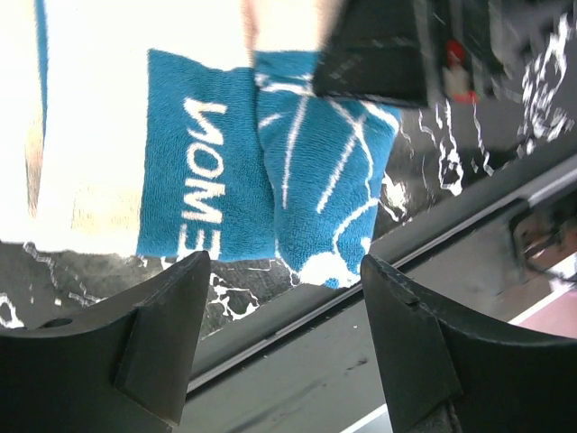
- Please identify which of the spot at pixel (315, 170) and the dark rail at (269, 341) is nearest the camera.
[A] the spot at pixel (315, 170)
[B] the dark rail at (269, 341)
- A
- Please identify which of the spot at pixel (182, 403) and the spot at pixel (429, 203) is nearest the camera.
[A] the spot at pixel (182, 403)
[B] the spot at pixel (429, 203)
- A
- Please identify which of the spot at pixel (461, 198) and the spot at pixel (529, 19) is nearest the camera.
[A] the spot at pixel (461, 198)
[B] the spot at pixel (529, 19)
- B
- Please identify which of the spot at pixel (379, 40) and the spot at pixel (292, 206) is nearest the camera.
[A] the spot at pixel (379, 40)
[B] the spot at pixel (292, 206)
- A
